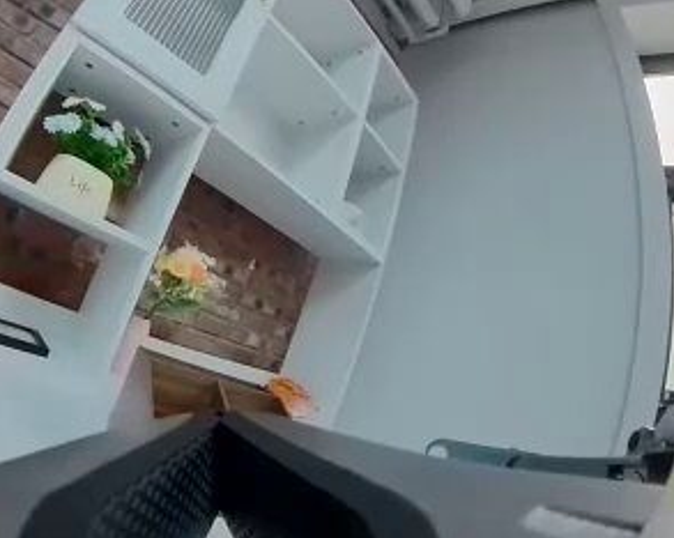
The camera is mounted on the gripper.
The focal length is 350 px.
Query: How far into the scene is the spot at pixel 475,263, counting from the camera?
[A] 810 mm [B] 1332 mm
Result: B
Query: distance camera the spot at pixel 378,77
[A] 1697 mm [B] 1165 mm
Result: B
Query: closer to camera: the spot at pixel 203,58 or the spot at pixel 399,129?
[A] the spot at pixel 399,129 [B] the spot at pixel 203,58
Result: B
Query: Tell me if the spot at pixel 90,139 is beyond 300 mm from the camera.
[A] No [B] Yes
Result: B
Query: I want to know how far the spot at pixel 415,235 is from the camera.
[A] 3240 mm [B] 1497 mm
Result: B
Query: Next, the distance between the spot at pixel 90,139 and the spot at pixel 475,263.
[A] 778 mm [B] 1282 mm
Result: B
Query: Camera-to-spot at pixel 320,414 range?
[A] 1018 mm [B] 1717 mm
Result: A
